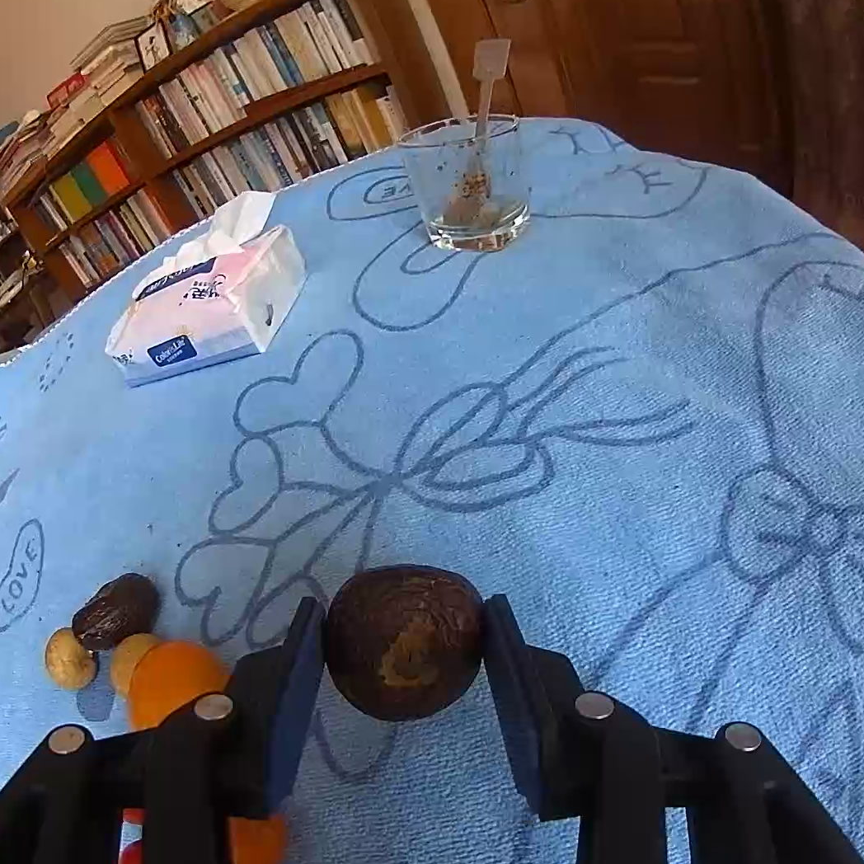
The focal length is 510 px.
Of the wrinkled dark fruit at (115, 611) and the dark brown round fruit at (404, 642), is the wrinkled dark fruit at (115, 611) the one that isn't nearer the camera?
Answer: Yes.
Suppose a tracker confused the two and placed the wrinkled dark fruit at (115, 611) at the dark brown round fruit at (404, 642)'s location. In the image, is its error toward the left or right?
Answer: Right.
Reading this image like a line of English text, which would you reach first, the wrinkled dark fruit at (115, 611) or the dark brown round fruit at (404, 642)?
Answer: The wrinkled dark fruit.
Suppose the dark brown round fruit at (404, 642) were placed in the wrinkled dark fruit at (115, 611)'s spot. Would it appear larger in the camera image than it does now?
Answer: No.
